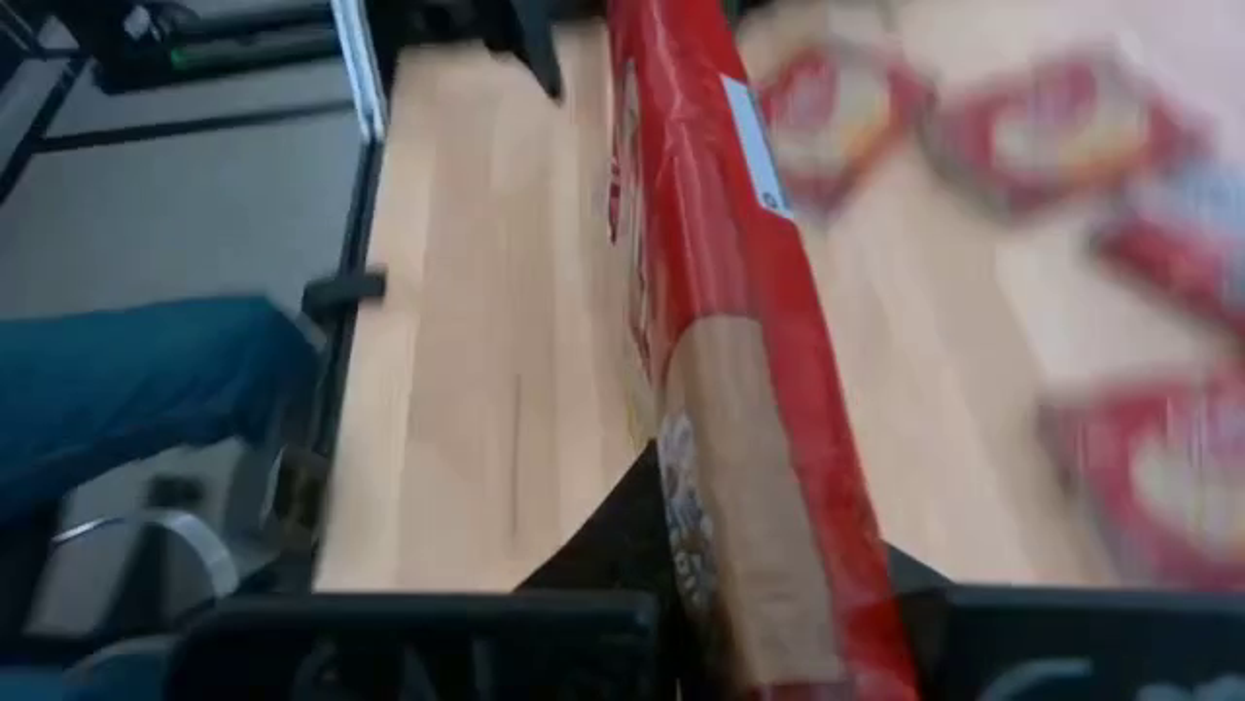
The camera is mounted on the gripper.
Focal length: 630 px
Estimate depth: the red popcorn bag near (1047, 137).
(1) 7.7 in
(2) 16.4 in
2
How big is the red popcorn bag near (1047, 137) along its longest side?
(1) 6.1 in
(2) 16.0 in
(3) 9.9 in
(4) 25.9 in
1
